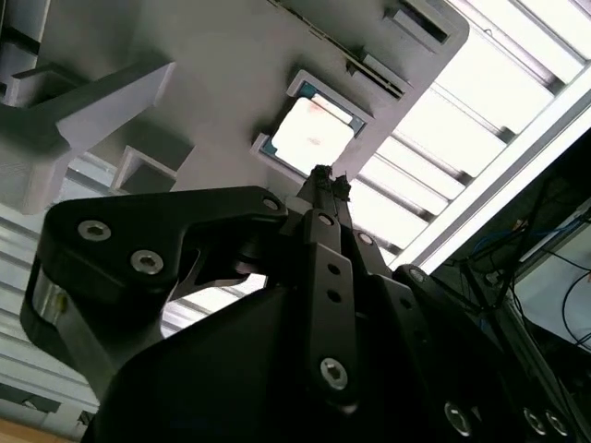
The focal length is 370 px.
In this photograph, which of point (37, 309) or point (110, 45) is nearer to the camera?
point (37, 309)

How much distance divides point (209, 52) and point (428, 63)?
0.136 meters

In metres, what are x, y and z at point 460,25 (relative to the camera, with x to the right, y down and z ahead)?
(0.095, -0.111, 0.206)

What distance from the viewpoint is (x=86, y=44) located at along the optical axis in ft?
0.743

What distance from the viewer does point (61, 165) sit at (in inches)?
4.91

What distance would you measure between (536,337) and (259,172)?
1621mm

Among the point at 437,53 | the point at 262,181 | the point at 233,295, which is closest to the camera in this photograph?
the point at 437,53

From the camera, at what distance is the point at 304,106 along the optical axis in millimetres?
227

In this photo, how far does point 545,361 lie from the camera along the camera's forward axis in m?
1.044

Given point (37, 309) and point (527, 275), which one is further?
point (527, 275)

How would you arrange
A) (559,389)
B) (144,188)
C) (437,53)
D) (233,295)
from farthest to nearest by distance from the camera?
(559,389)
(233,295)
(144,188)
(437,53)

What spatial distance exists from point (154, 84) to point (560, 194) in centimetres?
127.0

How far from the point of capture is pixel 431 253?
0.310 m

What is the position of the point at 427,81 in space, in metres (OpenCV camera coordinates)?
(0.084, -0.087, 0.230)

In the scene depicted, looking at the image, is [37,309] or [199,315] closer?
[37,309]

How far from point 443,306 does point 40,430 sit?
989mm

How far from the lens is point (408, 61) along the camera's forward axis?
224 mm

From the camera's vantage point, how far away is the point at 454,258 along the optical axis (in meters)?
1.274

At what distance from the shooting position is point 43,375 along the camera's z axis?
1.392 ft

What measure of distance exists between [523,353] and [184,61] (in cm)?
115.6

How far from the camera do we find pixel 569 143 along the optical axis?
0.254 m

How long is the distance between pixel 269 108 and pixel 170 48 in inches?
2.78

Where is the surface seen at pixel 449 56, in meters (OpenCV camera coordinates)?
(0.095, -0.099, 0.221)
